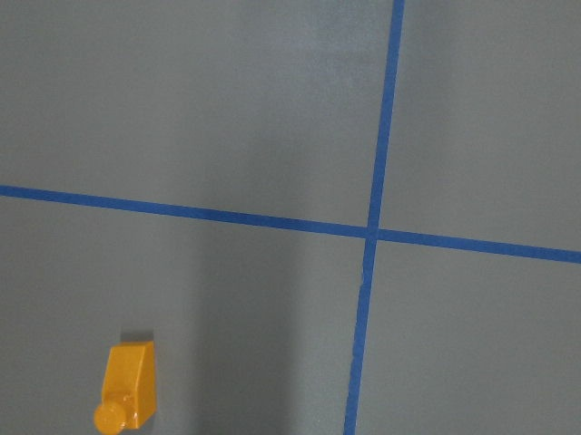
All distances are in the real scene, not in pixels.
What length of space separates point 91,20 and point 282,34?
18.4 cm

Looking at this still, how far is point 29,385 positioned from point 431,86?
0.457 m

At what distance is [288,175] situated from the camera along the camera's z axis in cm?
37.8

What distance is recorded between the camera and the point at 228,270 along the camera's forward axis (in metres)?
0.379

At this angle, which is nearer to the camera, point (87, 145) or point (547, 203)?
point (547, 203)

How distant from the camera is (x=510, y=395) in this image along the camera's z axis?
35.6cm

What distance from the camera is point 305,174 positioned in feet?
1.235

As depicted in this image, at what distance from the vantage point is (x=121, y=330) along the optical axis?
384 millimetres

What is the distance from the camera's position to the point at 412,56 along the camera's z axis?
0.373 m

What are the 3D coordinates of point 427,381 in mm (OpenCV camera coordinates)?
(117, 142, 361)

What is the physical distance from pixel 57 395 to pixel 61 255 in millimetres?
130

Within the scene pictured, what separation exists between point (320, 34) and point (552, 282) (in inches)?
11.67

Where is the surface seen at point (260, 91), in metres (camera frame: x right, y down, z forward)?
(-0.028, -0.113, 0.382)

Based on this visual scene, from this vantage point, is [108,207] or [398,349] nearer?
[398,349]

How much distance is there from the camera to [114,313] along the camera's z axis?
1.263ft

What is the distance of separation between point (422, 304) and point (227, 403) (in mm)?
194

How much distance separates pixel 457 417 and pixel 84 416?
33.3 centimetres

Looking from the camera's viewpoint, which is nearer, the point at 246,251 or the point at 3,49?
the point at 246,251

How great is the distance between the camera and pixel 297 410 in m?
0.369

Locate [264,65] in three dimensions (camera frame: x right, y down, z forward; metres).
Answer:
(-0.025, -0.137, 0.383)

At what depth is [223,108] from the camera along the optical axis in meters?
0.384
